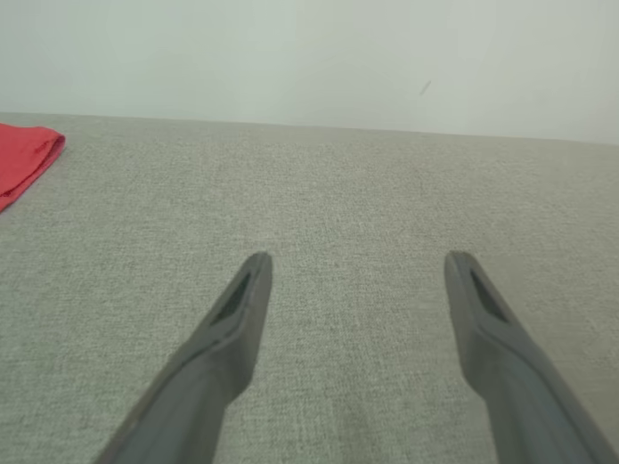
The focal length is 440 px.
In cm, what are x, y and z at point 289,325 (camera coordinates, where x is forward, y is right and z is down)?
(18.2, -0.8, 4.0)

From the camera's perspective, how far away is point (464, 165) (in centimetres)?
33.8

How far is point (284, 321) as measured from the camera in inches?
7.22

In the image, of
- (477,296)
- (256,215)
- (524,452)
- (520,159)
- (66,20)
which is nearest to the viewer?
(524,452)

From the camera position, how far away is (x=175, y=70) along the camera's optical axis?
1.669 feet

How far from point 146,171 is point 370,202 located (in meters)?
0.141

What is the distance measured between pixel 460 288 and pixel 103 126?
0.334 meters

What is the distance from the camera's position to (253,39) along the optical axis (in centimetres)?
50.0

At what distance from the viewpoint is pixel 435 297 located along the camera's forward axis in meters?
0.202

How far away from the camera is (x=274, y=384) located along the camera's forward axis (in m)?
0.160

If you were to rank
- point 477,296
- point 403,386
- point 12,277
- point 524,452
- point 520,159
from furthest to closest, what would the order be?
1. point 520,159
2. point 12,277
3. point 403,386
4. point 477,296
5. point 524,452

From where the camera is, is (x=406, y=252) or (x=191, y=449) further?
(x=406, y=252)

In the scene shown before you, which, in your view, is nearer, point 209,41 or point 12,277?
point 12,277

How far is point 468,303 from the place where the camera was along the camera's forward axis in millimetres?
84

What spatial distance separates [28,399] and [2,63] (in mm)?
469

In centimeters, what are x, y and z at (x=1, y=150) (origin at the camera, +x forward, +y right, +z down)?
(26.6, -17.9, -4.8)

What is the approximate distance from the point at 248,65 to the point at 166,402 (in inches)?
19.77

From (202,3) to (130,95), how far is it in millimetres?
133

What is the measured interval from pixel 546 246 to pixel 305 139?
201 mm

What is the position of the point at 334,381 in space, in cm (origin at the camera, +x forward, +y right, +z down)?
(16.2, 1.0, 5.8)

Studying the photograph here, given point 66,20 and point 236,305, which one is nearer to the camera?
point 236,305

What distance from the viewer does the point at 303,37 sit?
0.505 metres

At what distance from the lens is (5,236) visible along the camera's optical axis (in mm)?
218
